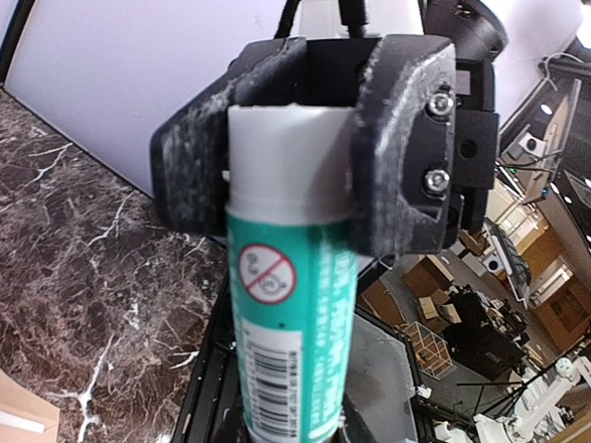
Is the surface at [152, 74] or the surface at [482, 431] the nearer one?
surface at [152, 74]
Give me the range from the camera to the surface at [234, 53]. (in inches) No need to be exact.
23
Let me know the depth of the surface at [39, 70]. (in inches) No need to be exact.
23
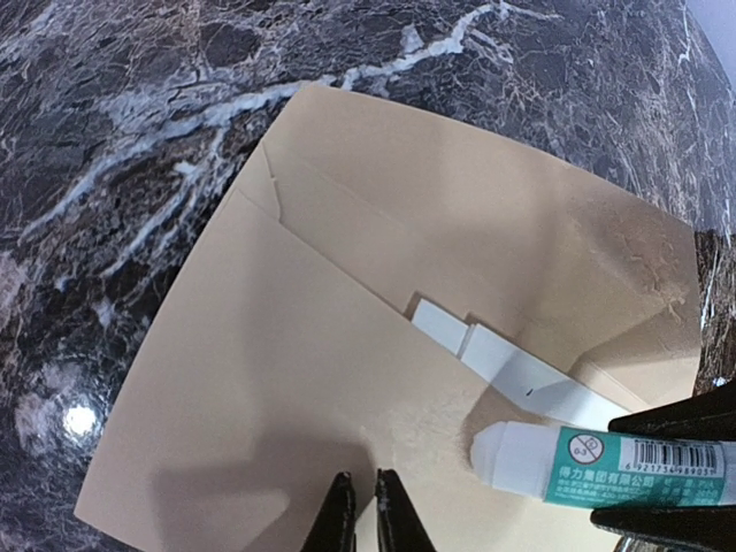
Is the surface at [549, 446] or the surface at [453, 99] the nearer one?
surface at [549, 446]
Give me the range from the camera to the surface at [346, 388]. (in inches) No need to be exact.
4
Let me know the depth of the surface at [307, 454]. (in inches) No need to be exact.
4
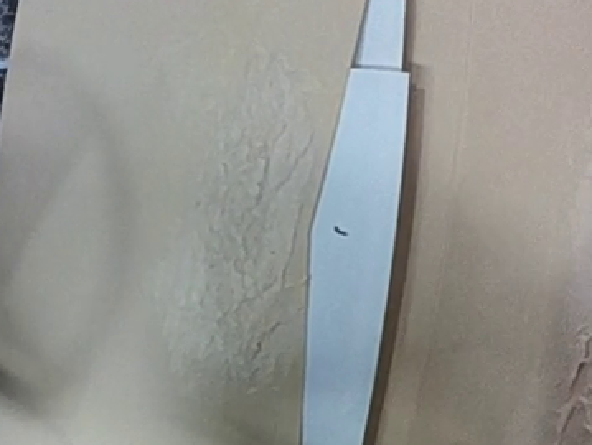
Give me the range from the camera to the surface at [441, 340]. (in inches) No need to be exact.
4
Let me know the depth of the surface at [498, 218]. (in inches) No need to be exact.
4
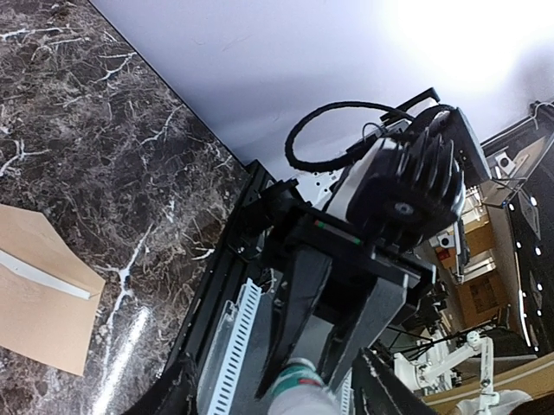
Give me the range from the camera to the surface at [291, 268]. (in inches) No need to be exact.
6
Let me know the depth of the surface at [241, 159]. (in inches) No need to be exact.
31
